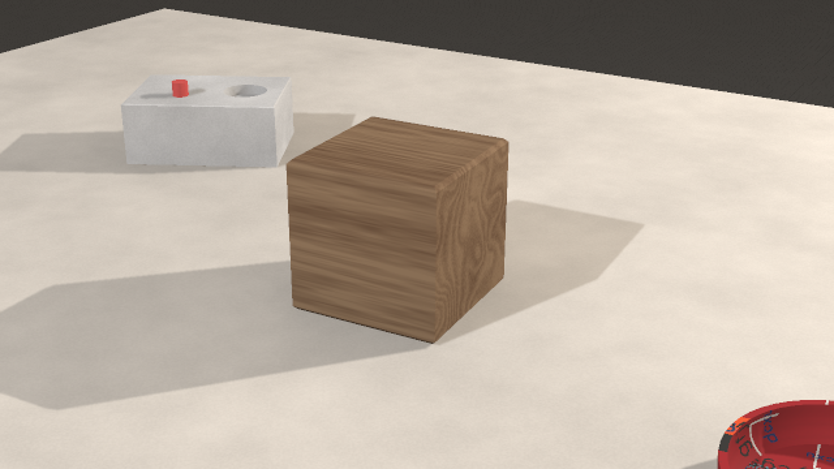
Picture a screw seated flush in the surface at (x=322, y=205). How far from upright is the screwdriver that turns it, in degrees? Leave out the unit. 90
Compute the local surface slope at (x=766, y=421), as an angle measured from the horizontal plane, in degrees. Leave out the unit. 84
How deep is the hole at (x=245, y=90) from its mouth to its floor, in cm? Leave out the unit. 0.5
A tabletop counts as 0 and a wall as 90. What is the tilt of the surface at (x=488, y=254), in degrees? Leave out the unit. 90
